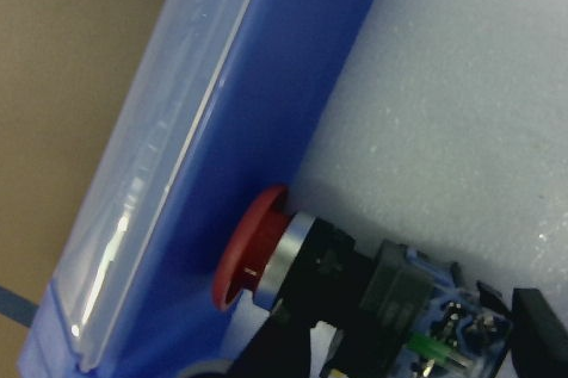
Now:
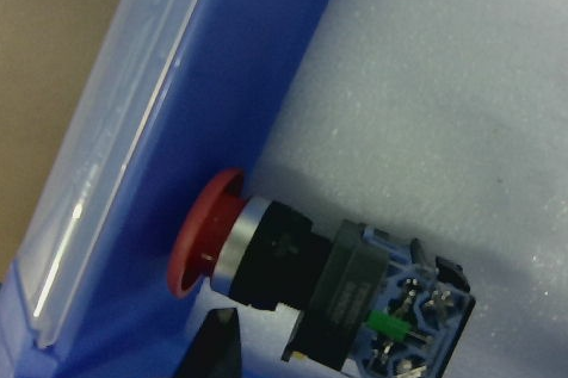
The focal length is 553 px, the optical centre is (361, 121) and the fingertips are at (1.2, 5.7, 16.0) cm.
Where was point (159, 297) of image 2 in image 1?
[200, 313]
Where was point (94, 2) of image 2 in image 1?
[114, 12]
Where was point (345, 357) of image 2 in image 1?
[384, 377]
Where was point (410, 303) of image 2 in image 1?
[452, 327]
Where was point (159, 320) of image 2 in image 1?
[199, 335]
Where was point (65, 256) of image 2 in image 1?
[111, 271]
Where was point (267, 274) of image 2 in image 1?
[312, 291]
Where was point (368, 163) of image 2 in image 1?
[406, 180]
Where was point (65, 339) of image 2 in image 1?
[108, 359]
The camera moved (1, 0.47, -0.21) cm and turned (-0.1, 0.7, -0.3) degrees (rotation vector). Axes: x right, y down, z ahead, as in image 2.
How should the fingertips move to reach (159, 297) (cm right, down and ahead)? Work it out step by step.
Match in image 1: (200, 313)
Lens distortion: small
Corrected for the turn = (200, 313) rotated by (0.1, -0.7, 0.3) degrees = (192, 312)
Disparity in x = 192 - 159 = 33 px
Pixels from centre = 192 - 361 = -169 px
Depth = (focal length * move right - pixels from centre * move ahead) / disparity = (553 * 1 - (-169) * (-0.21)) / 33 = (553 - 35.49) / 33 = 517.51 / 33 = 15.7 cm
Right of the camera = (x - centre x) * depth / focal length = (159 - 361) * 15.7 / 553 = -5.7 cm
Down from the camera = (y - centre y) * depth / focal length = (297 - 121) * 15.7 / 553 = 5.0 cm
Offset = (right, down, depth) - fingertips = (-5.7, 5.0, 15.7) - (1.2, 5.7, 16.0) = (-6.9, -0.7, -0.3) cm
Is that point where the fingertips would close? no
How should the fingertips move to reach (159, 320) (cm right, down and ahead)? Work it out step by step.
Match in image 1: (199, 335)
Lens distortion: small
Corrected for the turn = (199, 335) rotated by (0.1, -0.7, 0.3) degrees = (191, 334)
Disparity in x = 191 - 159 = 32 px
Pixels from centre = 191 - 361 = -170 px
Depth = (focal length * move right - pixels from centre * move ahead) / disparity = (553 * 1 - (-170) * (-0.21)) / 32 = (553 - 35.7) / 32 = 517.3 / 32 = 16.2 cm
Right of the camera = (x - centre x) * depth / focal length = (159 - 361) * 16.2 / 553 = -5.9 cm
Down from the camera = (y - centre y) * depth / focal length = (320 - 121) * 16.2 / 553 = 5.8 cm
Offset = (right, down, depth) - fingertips = (-5.9, 5.8, 16.2) - (1.2, 5.7, 16.0) = (-7.1, 0.1, 0.2) cm
Is that point where the fingertips would close? no
